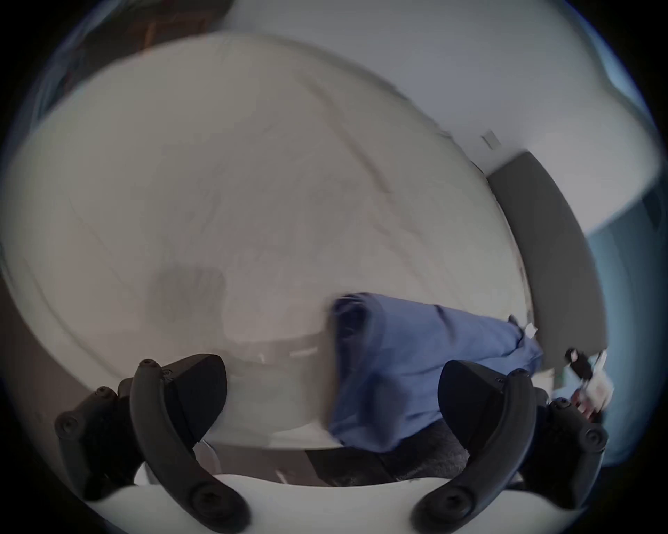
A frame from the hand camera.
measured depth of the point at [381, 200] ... 24.3 centimeters
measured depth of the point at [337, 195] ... 20.2 centimeters
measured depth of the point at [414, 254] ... 23.5 centimeters
